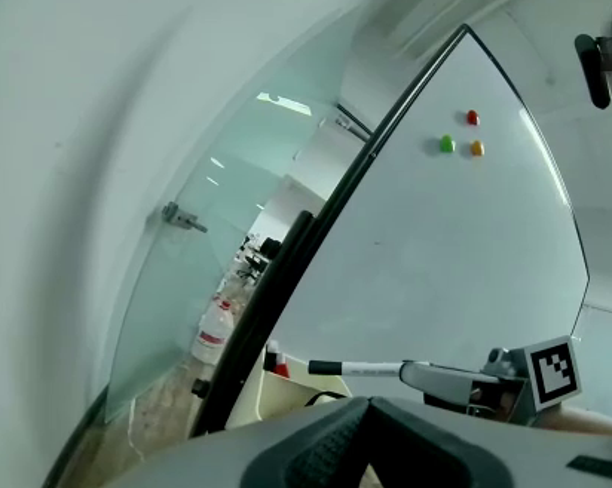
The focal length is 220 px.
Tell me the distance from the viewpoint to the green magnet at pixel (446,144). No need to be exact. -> 302 millimetres
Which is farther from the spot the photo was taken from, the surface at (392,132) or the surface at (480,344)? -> the surface at (480,344)
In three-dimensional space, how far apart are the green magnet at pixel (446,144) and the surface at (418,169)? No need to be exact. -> 74 millimetres
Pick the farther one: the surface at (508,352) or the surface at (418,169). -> the surface at (418,169)
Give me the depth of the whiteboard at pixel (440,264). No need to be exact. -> 311 millimetres
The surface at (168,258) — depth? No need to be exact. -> 921 millimetres
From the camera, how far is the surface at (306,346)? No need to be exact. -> 274 millimetres
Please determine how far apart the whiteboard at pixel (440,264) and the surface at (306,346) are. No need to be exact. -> 240 millimetres
